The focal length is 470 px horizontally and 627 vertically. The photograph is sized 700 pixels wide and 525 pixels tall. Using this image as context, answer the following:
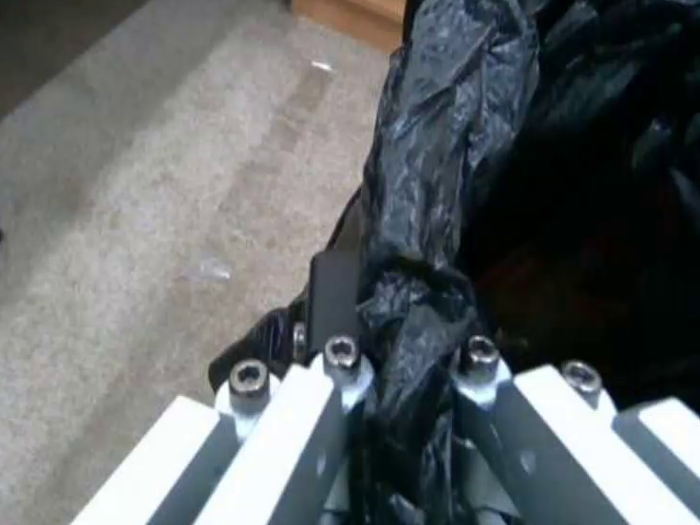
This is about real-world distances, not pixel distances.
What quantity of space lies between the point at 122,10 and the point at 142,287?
0.480 metres

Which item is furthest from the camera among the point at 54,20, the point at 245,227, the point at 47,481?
the point at 54,20

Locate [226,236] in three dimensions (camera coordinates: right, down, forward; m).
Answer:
(-0.149, -0.023, 0.558)

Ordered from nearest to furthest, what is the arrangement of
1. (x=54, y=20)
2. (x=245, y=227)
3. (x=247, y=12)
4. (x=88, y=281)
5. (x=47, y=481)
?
(x=47, y=481)
(x=88, y=281)
(x=245, y=227)
(x=54, y=20)
(x=247, y=12)

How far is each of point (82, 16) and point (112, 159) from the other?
0.290 meters

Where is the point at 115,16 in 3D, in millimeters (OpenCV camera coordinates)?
(-397, -312, 766)

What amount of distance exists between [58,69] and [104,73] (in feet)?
0.206

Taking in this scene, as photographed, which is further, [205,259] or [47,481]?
[205,259]

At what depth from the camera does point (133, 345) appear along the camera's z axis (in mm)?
458

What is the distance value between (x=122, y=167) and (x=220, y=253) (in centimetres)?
16.8

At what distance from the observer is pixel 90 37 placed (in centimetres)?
72.0

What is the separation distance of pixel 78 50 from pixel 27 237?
30.5cm

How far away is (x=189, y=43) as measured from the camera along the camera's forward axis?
769 mm

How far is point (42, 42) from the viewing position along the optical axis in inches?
27.06

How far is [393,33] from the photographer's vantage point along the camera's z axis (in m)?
0.887

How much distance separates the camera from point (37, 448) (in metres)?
0.389

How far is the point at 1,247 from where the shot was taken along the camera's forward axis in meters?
0.484

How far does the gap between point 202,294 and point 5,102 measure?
0.366m

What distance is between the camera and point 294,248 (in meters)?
0.574

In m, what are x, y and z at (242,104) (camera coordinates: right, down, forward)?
(-0.165, -0.182, 0.708)

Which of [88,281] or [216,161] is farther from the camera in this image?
[216,161]

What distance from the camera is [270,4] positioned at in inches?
35.74

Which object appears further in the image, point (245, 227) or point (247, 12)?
point (247, 12)
